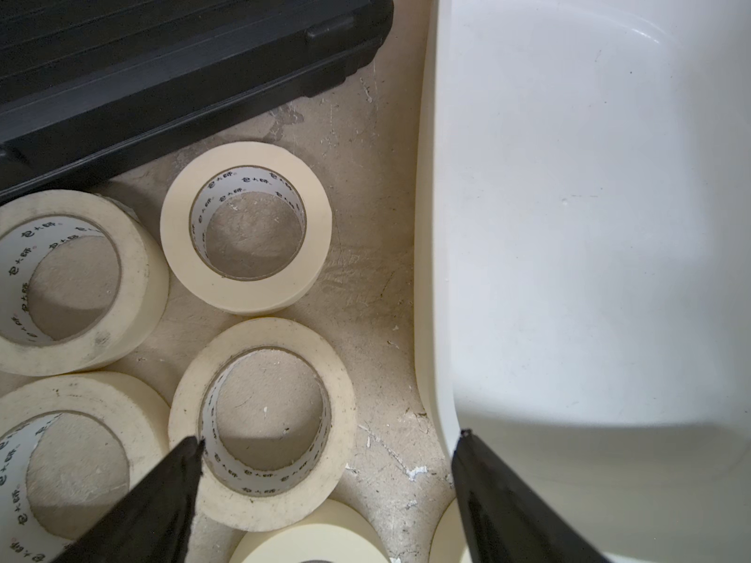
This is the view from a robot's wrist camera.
To point right at the dirtier art tape roll at (x=255, y=499), I need to shift 1.9 inches left and 4.1 inches down.
Expressed in the hand's own frame, the displacement to the black case at (x=39, y=95) is 6.6 inches left, 3.7 inches up and 5.5 inches forward.
Along where the gripper points, the separation between its tips and the dirtier art tape roll at (x=255, y=499) is 1.9 inches.
